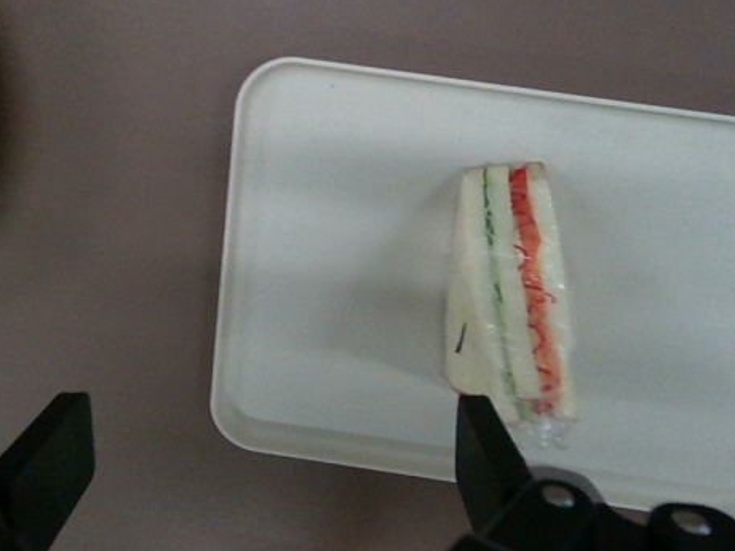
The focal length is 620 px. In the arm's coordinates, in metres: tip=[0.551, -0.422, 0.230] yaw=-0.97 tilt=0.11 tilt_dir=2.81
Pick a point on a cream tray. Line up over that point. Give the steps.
Cream tray: pixel (337, 225)
Spot straight below the gripper: (335, 203)
Error right in the picture: about 0.001 m
Error up in the picture: about -0.014 m
Picture right, in the arm's axes = (cos(yaw), sin(yaw)) = (cos(-0.97), sin(-0.97)) = (0.565, -0.825)
Picture up, in the arm's axes = (-sin(yaw), cos(yaw)) = (0.825, 0.565)
Move = error right * picture right + error up * picture up = 0.001 * (0.565, -0.825) + (-0.014) * (0.825, 0.565) = (-0.011, -0.009) m
New position = tip + move = (0.551, -0.422) + (-0.011, -0.009) = (0.540, -0.431) m
Length of the move = sqrt((-0.011)^2 + (-0.009)^2) = 0.014 m
Lined up already (within 0.02 m)? 0.014 < 0.02, so yes
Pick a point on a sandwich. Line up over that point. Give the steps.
Sandwich: pixel (513, 293)
Spot straight below the gripper: (335, 203)
Error right in the picture: about 0.096 m
Error up in the picture: about -0.031 m
Picture right, in the arm's axes = (cos(yaw), sin(yaw)) = (cos(-0.97), sin(-0.97)) = (0.565, -0.825)
Picture up, in the arm's axes = (-sin(yaw), cos(yaw)) = (0.825, 0.565)
Move = error right * picture right + error up * picture up = 0.096 * (0.565, -0.825) + (-0.031) * (0.825, 0.565) = (0.029, -0.097) m
New position = tip + move = (0.551, -0.422) + (0.029, -0.097) = (0.580, -0.519) m
Length of the move = sqrt(0.029^2 + (-0.097)^2) = 0.101 m
Lined up already (within 0.02 m)? 0.101 >= 0.02, so no
